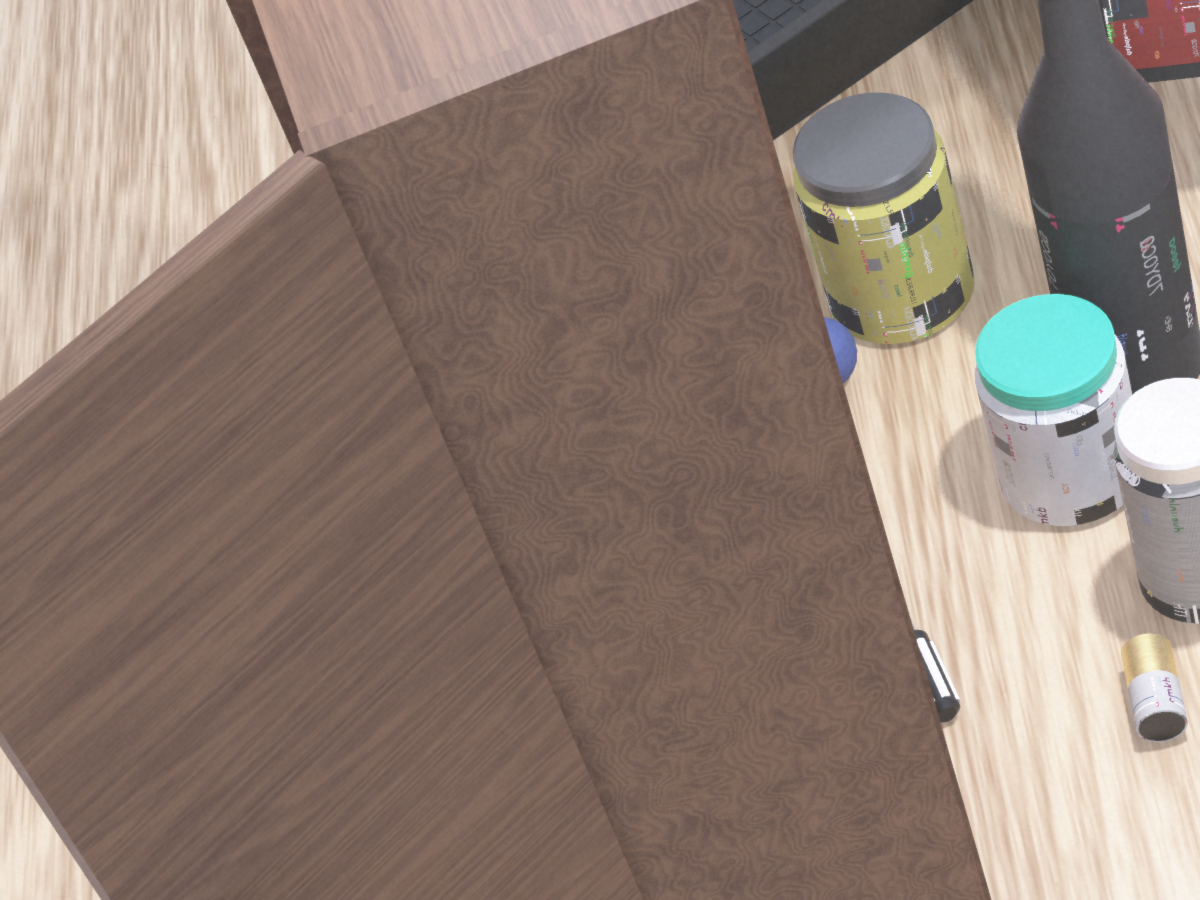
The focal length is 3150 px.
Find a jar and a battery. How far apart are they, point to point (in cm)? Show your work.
Jar: pixel (1053, 407), depth ≈ 162.1 cm
Battery: pixel (1154, 688), depth ≈ 157.7 cm
Gap across the image ≈ 14.8 cm
Depth gap = 162.1 − 157.7 = 4.4 cm
Straight-line distance = √(gap across the image² + depth gap²) = √(14.8² + 4.4²) = 15.4 cm
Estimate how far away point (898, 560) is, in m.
1.71
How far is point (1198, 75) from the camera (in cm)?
168.2
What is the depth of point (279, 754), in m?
1.21
